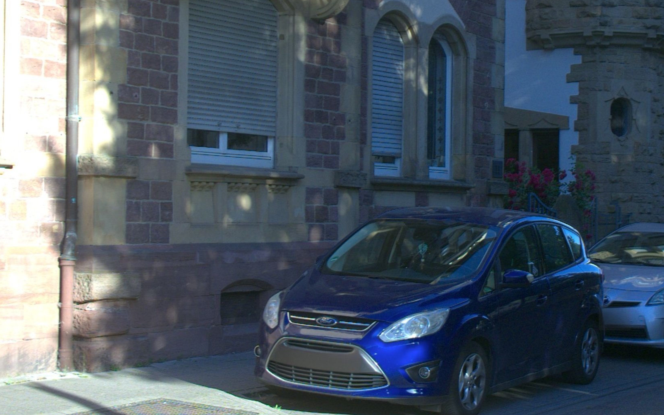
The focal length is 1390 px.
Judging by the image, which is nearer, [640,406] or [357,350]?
[357,350]

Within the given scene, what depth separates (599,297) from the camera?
42.6ft

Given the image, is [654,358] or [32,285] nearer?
[32,285]

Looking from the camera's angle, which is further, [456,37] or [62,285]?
[456,37]

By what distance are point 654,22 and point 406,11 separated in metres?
8.40

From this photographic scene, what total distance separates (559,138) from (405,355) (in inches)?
601

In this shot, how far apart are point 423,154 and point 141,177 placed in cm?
577

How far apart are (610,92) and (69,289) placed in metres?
14.3

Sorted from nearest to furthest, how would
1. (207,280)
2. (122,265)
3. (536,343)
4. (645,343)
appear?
(536,343)
(122,265)
(207,280)
(645,343)

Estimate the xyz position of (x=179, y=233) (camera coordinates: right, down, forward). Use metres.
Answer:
(-1.44, 0.25, 13.10)

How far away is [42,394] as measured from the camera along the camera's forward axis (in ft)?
36.7

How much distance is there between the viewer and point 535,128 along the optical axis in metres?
24.9

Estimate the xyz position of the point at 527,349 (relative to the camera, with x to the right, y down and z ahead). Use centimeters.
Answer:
(161, 116, 1141)

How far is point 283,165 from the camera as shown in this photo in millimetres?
14835

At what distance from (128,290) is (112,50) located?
2.12 metres

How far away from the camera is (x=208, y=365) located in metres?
13.3

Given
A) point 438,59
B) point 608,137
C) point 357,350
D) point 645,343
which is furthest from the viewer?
point 608,137

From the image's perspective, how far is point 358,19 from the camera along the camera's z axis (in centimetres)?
1560

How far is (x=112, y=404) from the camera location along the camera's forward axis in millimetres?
10801

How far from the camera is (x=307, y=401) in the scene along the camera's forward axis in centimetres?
1043

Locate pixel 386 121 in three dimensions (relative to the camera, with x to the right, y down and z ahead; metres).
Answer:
(0.66, -1.05, 17.03)

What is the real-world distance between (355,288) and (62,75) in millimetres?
3317

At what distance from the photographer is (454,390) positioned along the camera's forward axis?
33.8 ft
